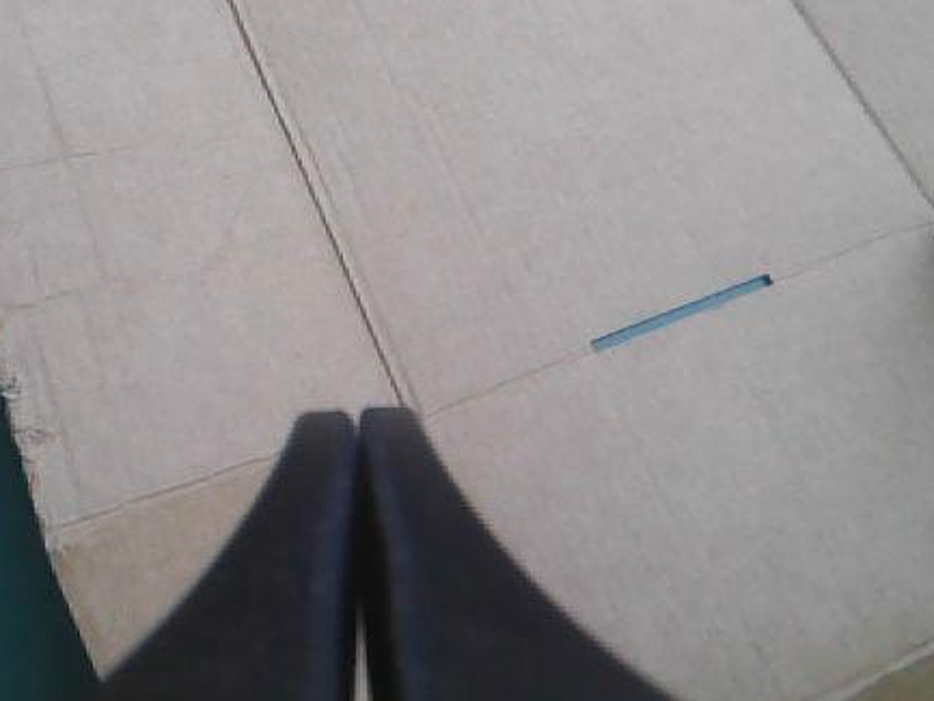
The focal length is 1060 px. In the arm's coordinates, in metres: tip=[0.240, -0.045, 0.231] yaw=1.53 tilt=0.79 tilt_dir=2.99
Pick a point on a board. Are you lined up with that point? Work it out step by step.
Board: at (531, 67)
Where the gripper would land, going straight down: (291, 597)
Offset right in the image ≈ 0.077 m
Offset up in the image ≈ 0.157 m
Image right, in the arm's axes = (cos(yaw), sin(yaw)) = (cos(1.53), sin(1.53)) = (0.041, 0.999)
Image up, in the arm's axes = (-sin(yaw), cos(yaw)) = (-0.999, 0.041)
Move = offset right · image right + offset up · image up = 0.077 · (0.041, 0.999) + 0.157 · (-0.999, 0.041) = (-0.154, 0.083) m
Target = tip + move = (0.240, -0.045) + (-0.154, 0.083) = (0.086, 0.038) m
Distance to move = √((-0.154)² + 0.083²) = 0.175 m
Lined up (within 0.02 m)? 0.175 ≥ 0.02, so no
